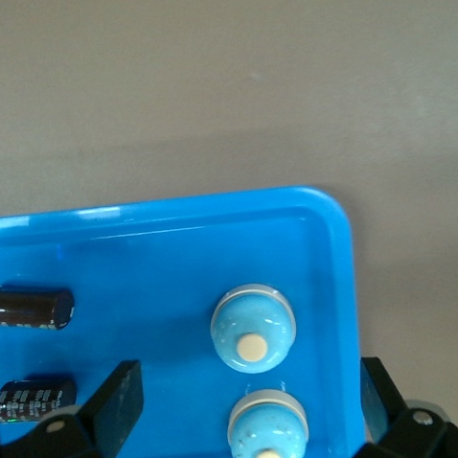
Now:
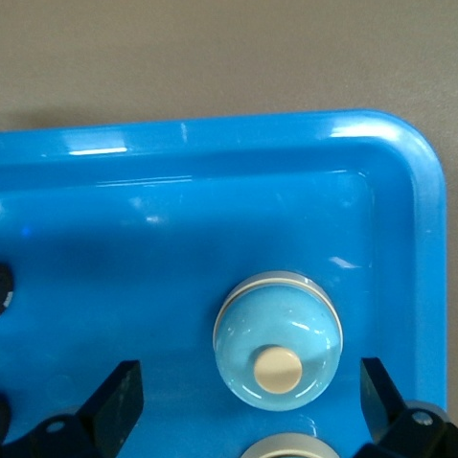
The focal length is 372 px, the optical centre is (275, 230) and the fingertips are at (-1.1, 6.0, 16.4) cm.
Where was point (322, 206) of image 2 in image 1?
[277, 241]
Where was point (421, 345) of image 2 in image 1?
[340, 326]
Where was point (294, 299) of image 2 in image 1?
[262, 303]
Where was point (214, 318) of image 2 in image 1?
[211, 316]
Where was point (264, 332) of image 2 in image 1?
[243, 324]
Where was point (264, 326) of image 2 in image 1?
[243, 321]
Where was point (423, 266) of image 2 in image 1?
[339, 279]
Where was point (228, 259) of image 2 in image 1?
[217, 277]
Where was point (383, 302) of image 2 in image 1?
[320, 300]
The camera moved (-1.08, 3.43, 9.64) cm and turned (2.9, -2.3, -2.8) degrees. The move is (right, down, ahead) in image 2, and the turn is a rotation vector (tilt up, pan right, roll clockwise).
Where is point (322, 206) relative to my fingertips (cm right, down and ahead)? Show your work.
Same point in image 1: (277, 241)
Lens distortion: small
Without the rotation = (277, 241) rotated by (-2.9, 2.3, 2.8) degrees = (291, 260)
Parallax in y = 260 - 206 = 54 px
Pixels from centre = 260 - 230 = 30 px
Depth = (focal length × move down - pixels from centre × move ahead) / parallax = (372 × 3.43 - 30 × 9.64) / 54 = (1275.96 - 289.2) / 54 = 986.76 / 54 = 18.3 cm
Right of the camera = (x - centre x) × depth / focal length = (322 - 275) × 18.3 / 372 = 2.3 cm
Down from the camera = (y - centre y) × depth / focal length = (206 - 230) × 18.3 / 372 = -1.2 cm
Offset = (right, down, depth) - fingertips = (2.3, -1.2, 18.3) - (-1.1, 6.0, 16.4) = (3.4, -7.2, 1.9) cm
Between the fingers? no
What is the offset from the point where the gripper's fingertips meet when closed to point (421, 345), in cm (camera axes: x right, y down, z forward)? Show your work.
Same point in image 1: (340, 326)
Lens distortion: small
Without the rotation = (340, 326) rotated by (-2.9, 2.3, 2.8) degrees = (351, 351)
Parallax in x = 351 - 421 = -70 px
Pixels from centre = 351 - 275 = 76 px
Depth = (focal length × move right - pixels from centre × move ahead) / parallax = (372 × (-1.08) - 76 × 9.64) / (-70) = (-401.76 - 732.64) / (-70) = -1134.4 / (-70) = 16.2 cm
Right of the camera = (x - centre x) × depth / focal length = (421 - 275) × 16.2 / 372 = 6.4 cm
Down from the camera = (y - centre y) × depth / focal length = (345 - 230) × 16.2 / 372 = 5.0 cm
Offset = (right, down, depth) - fingertips = (6.4, 5.0, 16.2) - (-1.1, 6.0, 16.4) = (7.5, -1.0, -0.2) cm
Between the fingers? no
